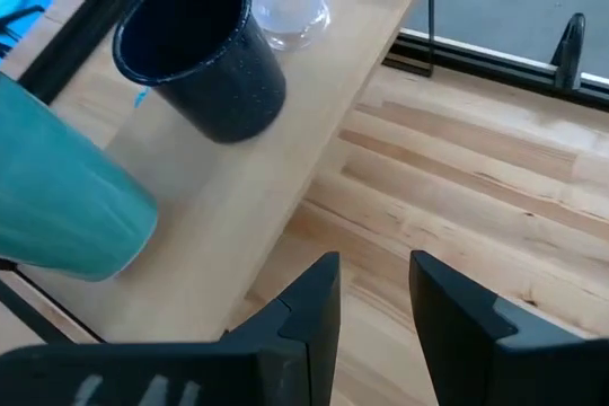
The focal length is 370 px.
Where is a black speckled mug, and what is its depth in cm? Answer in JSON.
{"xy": [202, 68], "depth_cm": 22.0}
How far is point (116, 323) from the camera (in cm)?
27.3
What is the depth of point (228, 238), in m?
0.278
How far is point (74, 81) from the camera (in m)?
0.604
